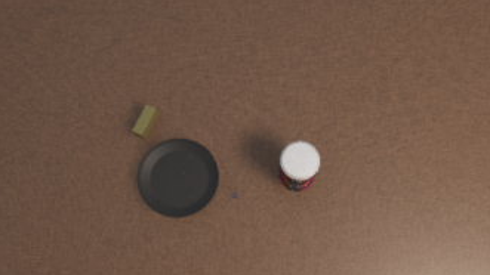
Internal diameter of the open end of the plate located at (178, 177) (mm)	147
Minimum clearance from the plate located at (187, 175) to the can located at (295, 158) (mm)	111
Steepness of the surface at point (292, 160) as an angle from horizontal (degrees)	1
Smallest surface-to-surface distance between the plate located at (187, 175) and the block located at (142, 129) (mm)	26
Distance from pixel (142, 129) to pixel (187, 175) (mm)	117
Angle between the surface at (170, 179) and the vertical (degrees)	90
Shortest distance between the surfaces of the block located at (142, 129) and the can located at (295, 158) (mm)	255
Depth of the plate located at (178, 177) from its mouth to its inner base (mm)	12
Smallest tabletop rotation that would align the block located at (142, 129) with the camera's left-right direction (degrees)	64
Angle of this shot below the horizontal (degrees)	74
